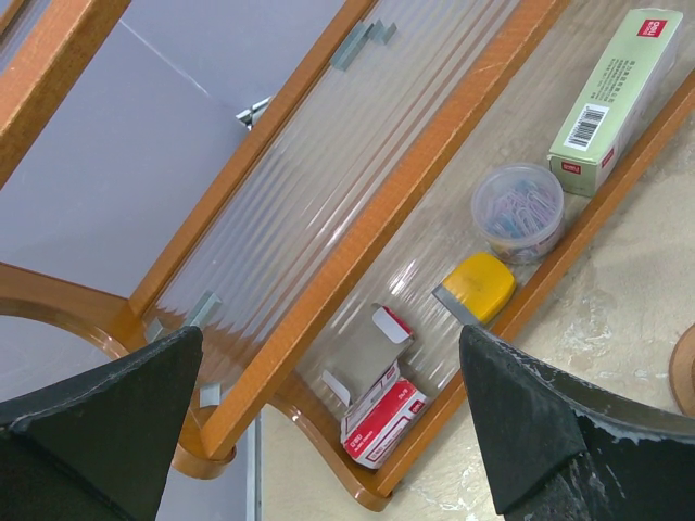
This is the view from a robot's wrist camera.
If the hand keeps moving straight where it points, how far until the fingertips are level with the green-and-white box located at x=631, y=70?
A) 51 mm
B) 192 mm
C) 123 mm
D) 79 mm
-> B
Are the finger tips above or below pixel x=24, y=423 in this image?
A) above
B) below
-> A
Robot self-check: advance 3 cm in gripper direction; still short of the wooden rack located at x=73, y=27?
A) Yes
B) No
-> A
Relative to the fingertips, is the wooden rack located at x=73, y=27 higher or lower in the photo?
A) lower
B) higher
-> B
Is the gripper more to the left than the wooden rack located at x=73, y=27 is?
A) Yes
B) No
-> B
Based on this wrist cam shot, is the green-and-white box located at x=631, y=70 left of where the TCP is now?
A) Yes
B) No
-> B
